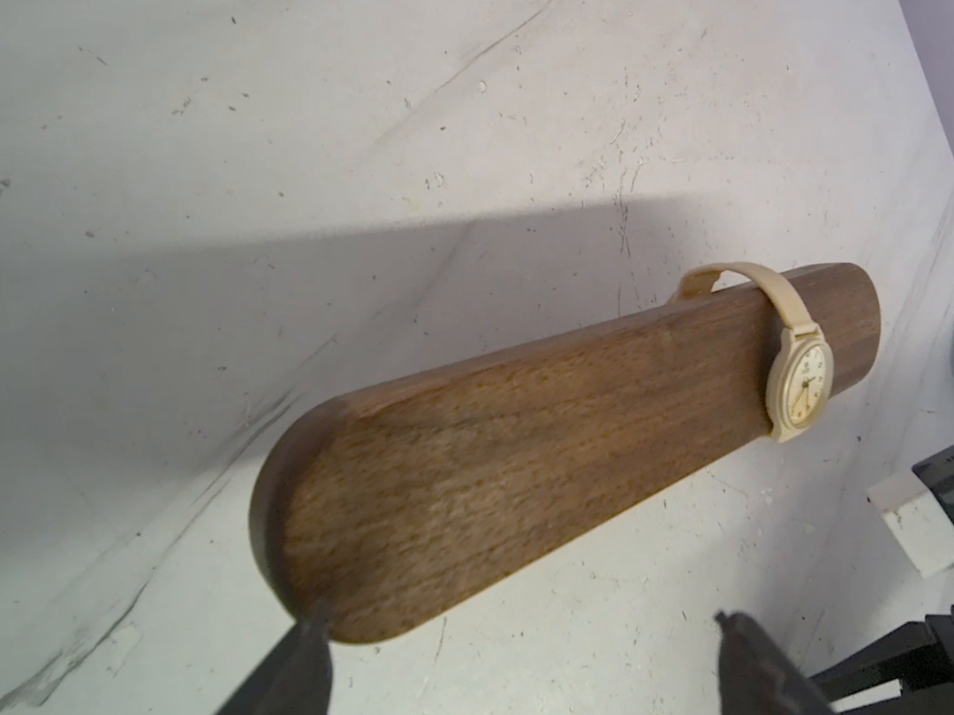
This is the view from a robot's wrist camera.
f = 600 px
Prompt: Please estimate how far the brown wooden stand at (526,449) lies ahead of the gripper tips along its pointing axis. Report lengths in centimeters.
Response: approx. 5.5 cm

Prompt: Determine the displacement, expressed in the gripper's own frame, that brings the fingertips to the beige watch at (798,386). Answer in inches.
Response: 3.6 in right; 1.0 in down; 4.4 in forward

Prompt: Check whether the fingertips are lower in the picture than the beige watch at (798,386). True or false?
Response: true

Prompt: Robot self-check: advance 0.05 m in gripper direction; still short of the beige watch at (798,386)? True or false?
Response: true

